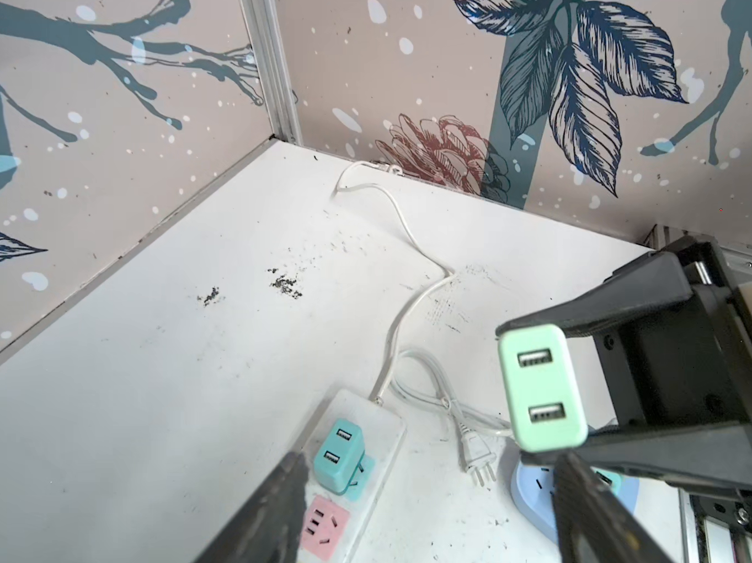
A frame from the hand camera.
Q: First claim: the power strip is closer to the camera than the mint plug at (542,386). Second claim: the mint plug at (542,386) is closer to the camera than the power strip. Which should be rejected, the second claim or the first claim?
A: the first claim
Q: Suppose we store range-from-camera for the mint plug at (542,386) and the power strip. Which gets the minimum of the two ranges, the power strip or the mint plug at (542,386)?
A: the mint plug
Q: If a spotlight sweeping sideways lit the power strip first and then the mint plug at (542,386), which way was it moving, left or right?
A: right
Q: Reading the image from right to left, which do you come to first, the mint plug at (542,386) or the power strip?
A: the mint plug
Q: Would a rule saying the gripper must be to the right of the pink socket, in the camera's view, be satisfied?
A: yes
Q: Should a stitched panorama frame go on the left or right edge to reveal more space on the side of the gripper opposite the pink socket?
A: right
